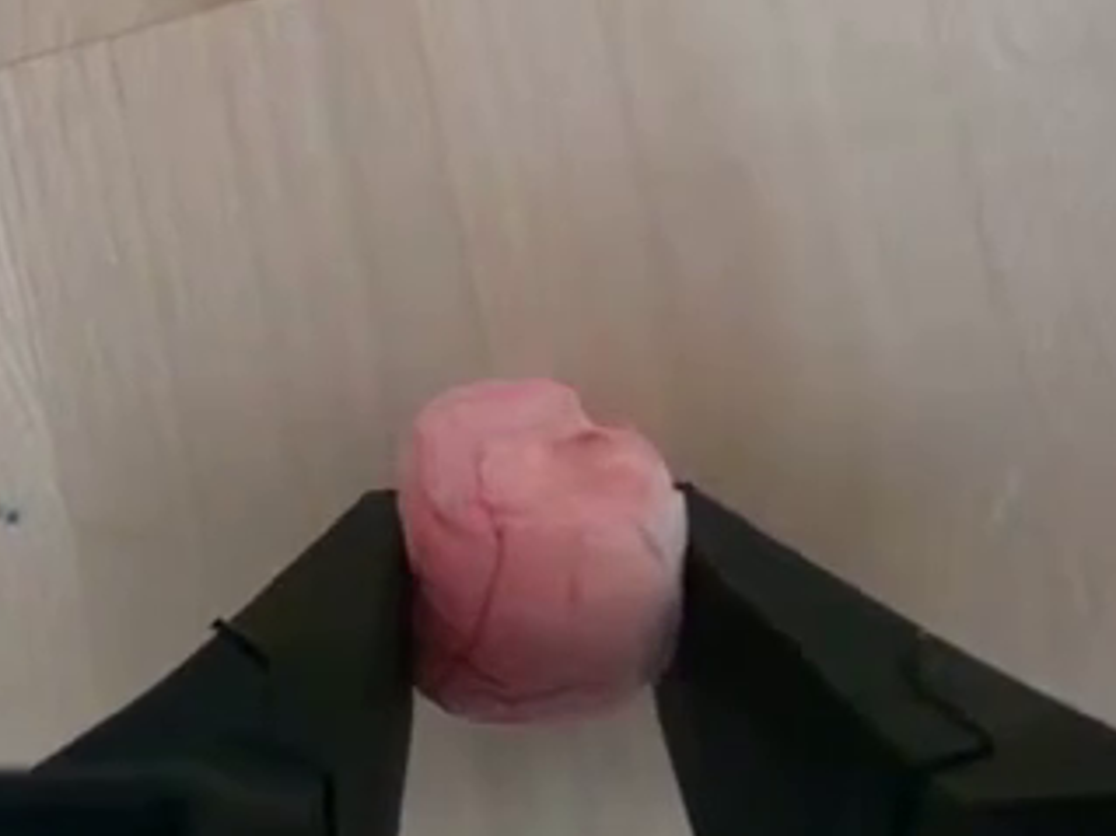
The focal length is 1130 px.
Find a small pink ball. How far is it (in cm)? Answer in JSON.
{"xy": [540, 505], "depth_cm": 8.2}
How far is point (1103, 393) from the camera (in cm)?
9.3
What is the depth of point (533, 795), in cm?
9.8
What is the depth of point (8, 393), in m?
0.105
